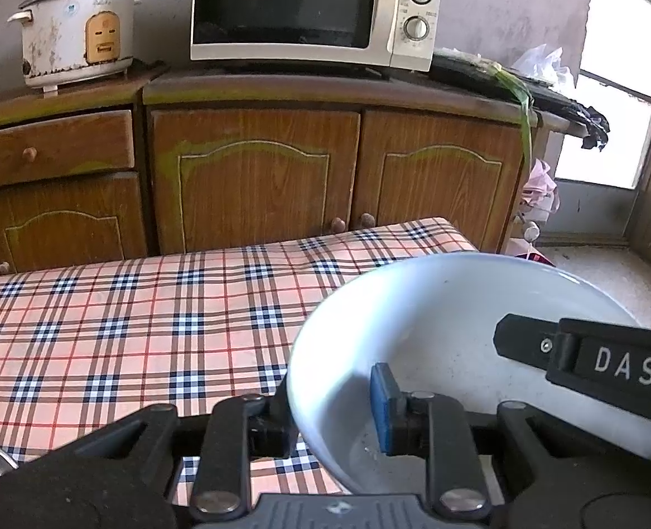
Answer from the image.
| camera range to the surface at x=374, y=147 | 0.74 meters |
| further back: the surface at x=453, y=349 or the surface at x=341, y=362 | the surface at x=453, y=349 |
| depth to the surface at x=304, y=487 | 0.33 meters |
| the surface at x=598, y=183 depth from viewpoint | 1.71 meters |
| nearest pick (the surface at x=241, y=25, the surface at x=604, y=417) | the surface at x=604, y=417 |
